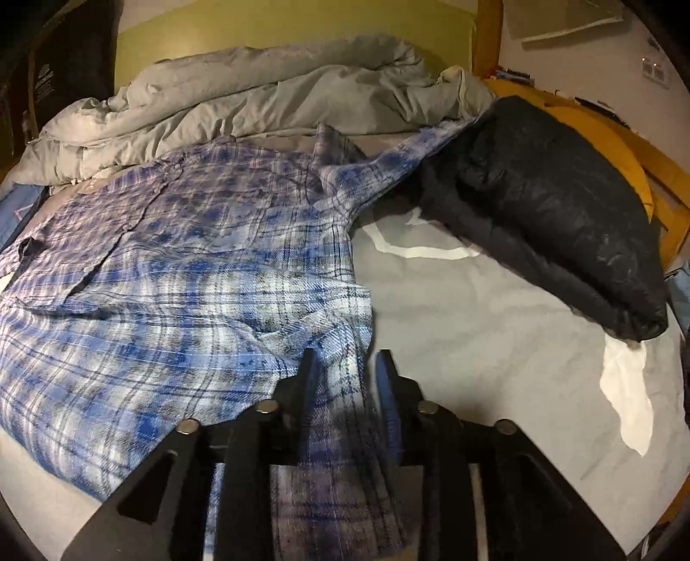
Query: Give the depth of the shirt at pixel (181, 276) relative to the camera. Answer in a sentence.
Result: The shirt at pixel (181, 276) sits about 17.3 centimetres away.
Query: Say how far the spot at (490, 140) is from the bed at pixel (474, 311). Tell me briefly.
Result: About 17.1 centimetres apart.
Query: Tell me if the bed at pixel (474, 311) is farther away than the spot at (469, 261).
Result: nope
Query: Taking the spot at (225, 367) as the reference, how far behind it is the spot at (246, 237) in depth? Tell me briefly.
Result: 8.7 centimetres behind.
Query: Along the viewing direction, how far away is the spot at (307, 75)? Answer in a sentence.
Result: I'd estimate 50.0 centimetres.
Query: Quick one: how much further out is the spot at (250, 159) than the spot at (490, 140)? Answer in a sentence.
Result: Depth difference is 17.8 centimetres.
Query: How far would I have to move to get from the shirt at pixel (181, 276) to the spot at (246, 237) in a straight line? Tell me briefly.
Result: Around 6.8 centimetres, point to point.
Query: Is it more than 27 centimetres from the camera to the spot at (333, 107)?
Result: yep
